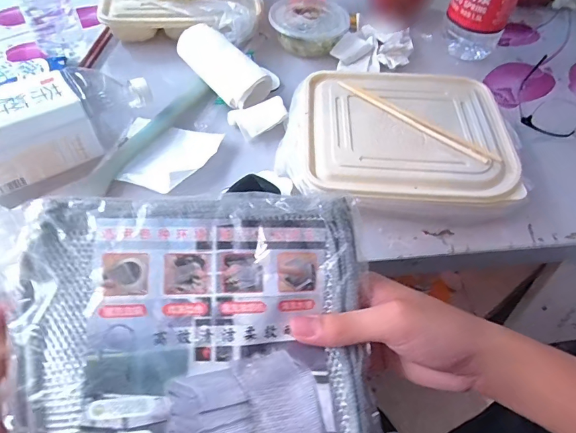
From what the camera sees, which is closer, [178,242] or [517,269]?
[178,242]

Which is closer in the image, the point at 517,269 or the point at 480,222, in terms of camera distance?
the point at 480,222

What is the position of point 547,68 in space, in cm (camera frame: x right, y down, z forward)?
(37.4, -21.2, 58.4)

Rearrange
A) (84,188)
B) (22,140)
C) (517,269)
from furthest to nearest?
(517,269)
(84,188)
(22,140)

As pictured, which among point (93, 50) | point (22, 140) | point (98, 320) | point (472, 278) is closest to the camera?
point (98, 320)

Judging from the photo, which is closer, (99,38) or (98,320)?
(98,320)

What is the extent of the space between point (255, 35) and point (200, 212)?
41.2 centimetres

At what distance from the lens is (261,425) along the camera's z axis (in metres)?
0.232

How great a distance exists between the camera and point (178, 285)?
241mm

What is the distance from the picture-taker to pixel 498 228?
0.412 meters

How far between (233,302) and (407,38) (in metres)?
0.507

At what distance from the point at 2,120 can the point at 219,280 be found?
0.913 feet

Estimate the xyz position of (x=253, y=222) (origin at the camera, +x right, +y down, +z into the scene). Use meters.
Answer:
(-0.022, 0.004, 0.254)

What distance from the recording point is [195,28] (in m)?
0.490

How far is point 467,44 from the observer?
1.973 feet

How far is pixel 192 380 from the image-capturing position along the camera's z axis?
23.2 centimetres

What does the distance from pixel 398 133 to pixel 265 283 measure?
26.1cm

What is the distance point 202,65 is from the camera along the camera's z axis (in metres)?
0.493

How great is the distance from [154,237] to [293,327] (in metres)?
0.100

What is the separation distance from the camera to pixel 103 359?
0.720ft

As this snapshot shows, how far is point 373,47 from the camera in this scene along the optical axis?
0.567 m

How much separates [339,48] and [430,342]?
1.497 ft

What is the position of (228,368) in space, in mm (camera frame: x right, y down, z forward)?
(-35, 89, 239)
